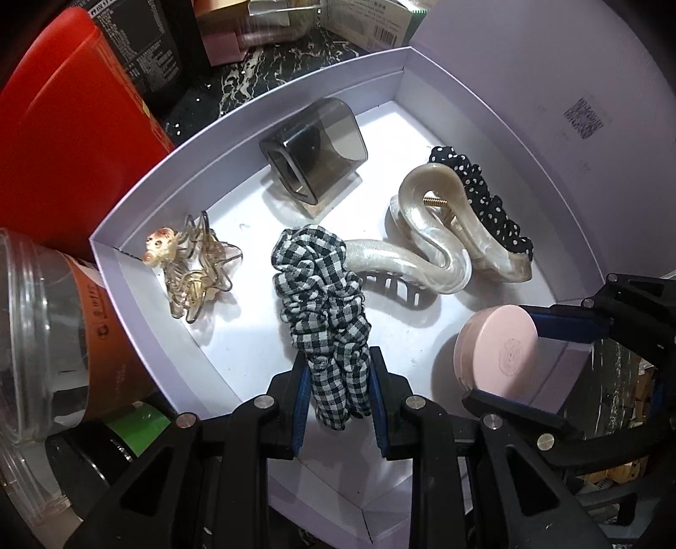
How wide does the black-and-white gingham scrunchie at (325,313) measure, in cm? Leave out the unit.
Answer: 3.3
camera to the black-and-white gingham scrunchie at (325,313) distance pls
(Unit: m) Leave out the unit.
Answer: 0.104
